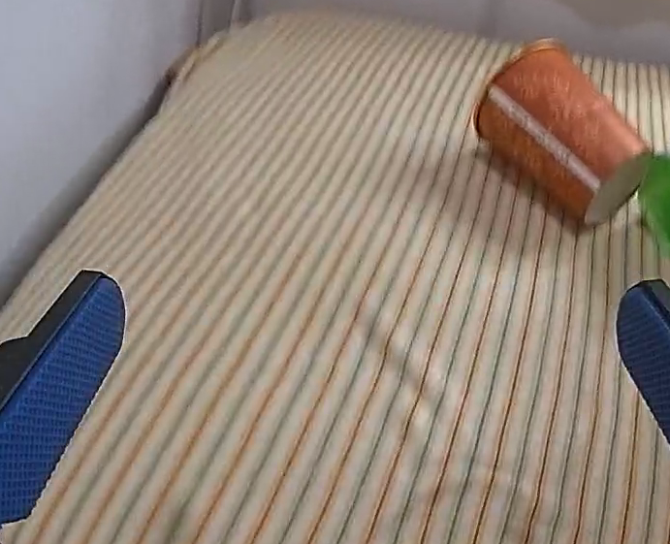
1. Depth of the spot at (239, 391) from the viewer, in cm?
Looks like 23.9 centimetres.
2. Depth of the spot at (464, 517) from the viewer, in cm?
Looks like 20.2 centimetres.
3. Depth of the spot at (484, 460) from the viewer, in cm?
Looks like 21.7 centimetres.
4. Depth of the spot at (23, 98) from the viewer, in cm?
Looks like 30.7 centimetres.
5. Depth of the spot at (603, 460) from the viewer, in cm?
Looks like 21.3 centimetres.
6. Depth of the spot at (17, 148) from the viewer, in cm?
Looks like 31.6 centimetres.
